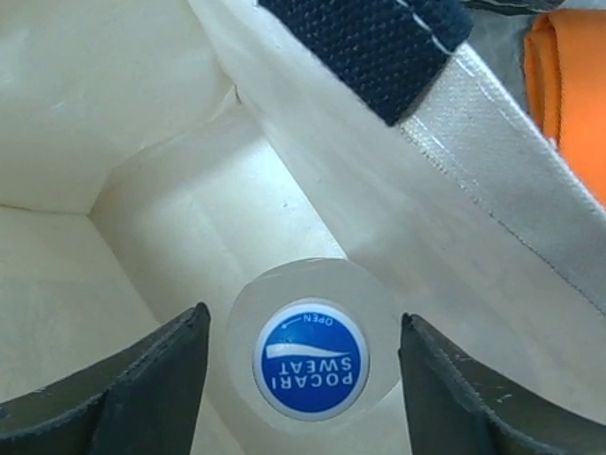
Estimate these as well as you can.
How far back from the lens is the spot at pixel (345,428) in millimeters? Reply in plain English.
The camera is 323mm from the spot at pixel (345,428).
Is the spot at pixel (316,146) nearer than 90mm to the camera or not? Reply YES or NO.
NO.
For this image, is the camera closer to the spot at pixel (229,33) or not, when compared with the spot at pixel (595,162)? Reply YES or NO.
YES.
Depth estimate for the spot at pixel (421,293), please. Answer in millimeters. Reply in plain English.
The camera is 243mm from the spot at pixel (421,293).
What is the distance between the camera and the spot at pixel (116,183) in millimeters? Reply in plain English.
About 334mm.
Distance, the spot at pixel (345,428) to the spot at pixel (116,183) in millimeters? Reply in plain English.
I'd say 207mm.
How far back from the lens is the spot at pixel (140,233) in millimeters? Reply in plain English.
340mm, roughly.
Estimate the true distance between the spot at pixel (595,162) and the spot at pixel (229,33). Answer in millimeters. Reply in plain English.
Estimated: 228mm.
